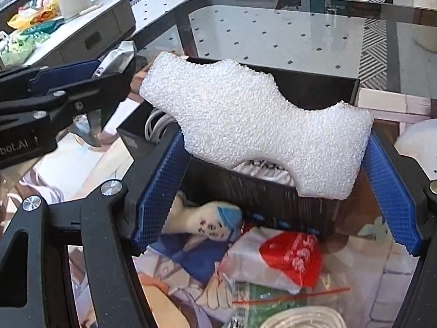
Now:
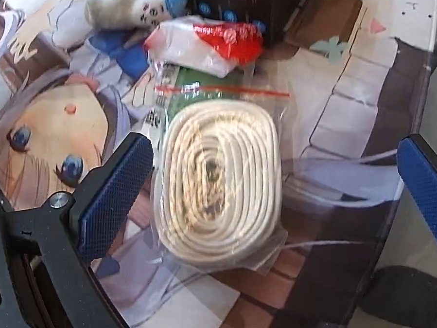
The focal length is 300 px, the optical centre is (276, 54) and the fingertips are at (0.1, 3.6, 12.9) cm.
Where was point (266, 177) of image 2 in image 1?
out of view
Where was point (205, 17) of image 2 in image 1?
[261, 226]
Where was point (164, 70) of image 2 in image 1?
[236, 285]
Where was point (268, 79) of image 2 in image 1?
[328, 276]
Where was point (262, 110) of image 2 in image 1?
[329, 309]
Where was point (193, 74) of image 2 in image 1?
[264, 288]
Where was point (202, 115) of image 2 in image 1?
[281, 326]
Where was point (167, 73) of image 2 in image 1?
[241, 288]
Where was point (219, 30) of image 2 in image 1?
[287, 259]
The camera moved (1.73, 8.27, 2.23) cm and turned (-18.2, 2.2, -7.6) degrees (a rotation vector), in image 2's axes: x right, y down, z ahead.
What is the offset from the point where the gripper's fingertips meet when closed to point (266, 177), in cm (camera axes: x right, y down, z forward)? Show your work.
Same point in image 1: out of view, so can't triangulate
Depth by eye ≈ 12.9 cm
Right of the camera ≈ -0.4 cm
Down from the camera ≈ 5.7 cm
From the fingertips = (right, down, depth) - fingertips = (-0.4, 5.7, 12.9) - (0.1, 3.6, 12.9) = (-0.5, 2.1, 0.0) cm
Would closing now pinch that exact spot? no
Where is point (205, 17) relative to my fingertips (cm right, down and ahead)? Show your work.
Same point in image 1: (261, 226)
Lens distortion: too large to triangulate
Depth by eye ≈ 21.2 cm
Right of the camera = (x - centre x) * depth / focal length = (205 - 276) * 21.2 / 300 = -5.0 cm
Down from the camera = (y - centre y) * depth / focal length = (17 - 54) * 21.2 / 300 = -2.6 cm
From the fingertips = (right, down, depth) - fingertips = (-5.0, -2.6, 21.2) - (0.1, 3.6, 12.9) = (-5.1, -6.2, 8.3) cm
Would closing now pinch that exact spot? no
